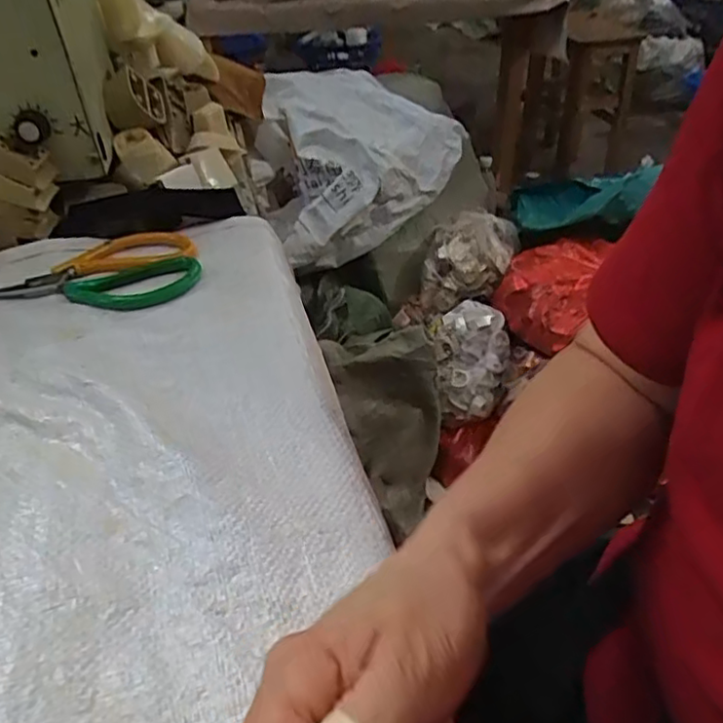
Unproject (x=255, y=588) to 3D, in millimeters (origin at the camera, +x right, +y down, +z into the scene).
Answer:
(-48, 102, 287)

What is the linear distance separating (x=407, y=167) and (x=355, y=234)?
17.6 centimetres

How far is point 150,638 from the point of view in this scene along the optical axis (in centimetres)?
27.5

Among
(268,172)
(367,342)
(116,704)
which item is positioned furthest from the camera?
(268,172)

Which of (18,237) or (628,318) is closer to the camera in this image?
(628,318)

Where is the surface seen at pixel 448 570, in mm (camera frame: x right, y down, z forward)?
(30, 72, 220)

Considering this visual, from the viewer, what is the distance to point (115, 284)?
0.494 meters

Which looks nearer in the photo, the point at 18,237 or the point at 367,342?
the point at 18,237

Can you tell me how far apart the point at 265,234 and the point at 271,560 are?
0.337 m

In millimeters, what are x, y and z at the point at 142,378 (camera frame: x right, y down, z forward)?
(-139, 11, 406)

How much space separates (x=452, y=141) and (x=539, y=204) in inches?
8.98

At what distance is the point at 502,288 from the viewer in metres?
1.265

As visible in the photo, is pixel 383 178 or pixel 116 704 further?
pixel 383 178

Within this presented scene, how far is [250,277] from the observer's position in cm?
50.8

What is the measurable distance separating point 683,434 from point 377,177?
3.701 ft

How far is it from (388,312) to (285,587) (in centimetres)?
113.9

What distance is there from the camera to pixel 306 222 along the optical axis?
125.7cm

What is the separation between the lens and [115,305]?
47.5cm

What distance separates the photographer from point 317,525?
1.033 ft

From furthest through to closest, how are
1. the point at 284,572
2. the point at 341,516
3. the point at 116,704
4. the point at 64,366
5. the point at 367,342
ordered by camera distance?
the point at 367,342
the point at 64,366
the point at 341,516
the point at 284,572
the point at 116,704

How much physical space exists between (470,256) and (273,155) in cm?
47.3

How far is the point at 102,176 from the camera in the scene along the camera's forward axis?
0.581 m

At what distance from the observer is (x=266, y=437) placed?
1.196 ft
